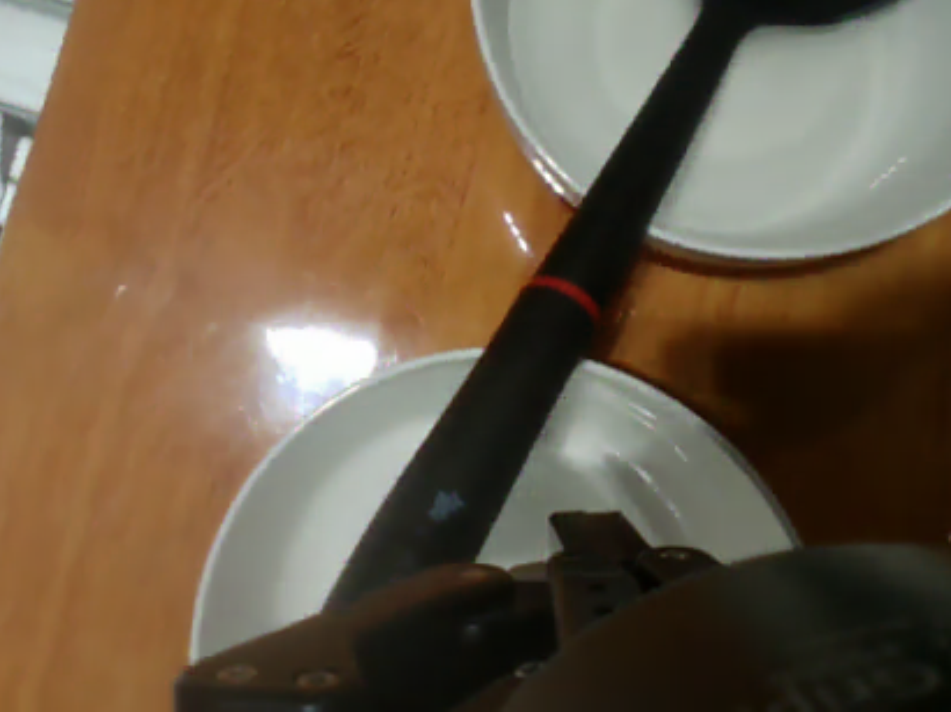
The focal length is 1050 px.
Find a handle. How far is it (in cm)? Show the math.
Position in the image: (543, 353)
Edge pixels: (515, 299), (587, 345)
Apparent size = √((587 - 515)² + (345 - 299)²) = 85 px
Real size ≈ 2.2 cm
Distance = focal length · real size / apparent size = 1050 · 2.2 / 85 = 27.2 cm
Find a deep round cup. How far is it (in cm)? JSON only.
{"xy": [877, 110], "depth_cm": 35.5}
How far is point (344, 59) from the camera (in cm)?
40.2
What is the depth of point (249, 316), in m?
0.394
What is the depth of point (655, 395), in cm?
30.1
